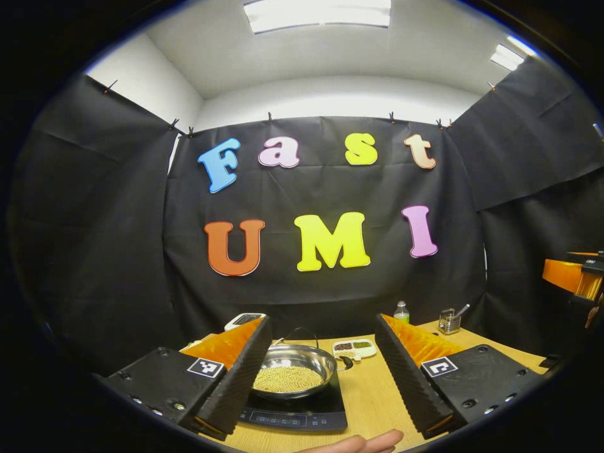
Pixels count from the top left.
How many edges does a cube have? A cube has 12 edges.
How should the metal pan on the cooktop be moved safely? Keep it level and move it slowly so its contents don't spill, and treat it as hot in case the cooktop has been on.
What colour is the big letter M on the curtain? The letter M is yellow.
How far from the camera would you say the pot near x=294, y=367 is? 17.8in
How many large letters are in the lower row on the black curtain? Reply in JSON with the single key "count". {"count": 3}
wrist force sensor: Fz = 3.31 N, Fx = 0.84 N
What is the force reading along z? The force along z reads 3.31 N.
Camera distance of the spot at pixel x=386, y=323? 4.6in
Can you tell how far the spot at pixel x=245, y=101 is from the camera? 63.1in
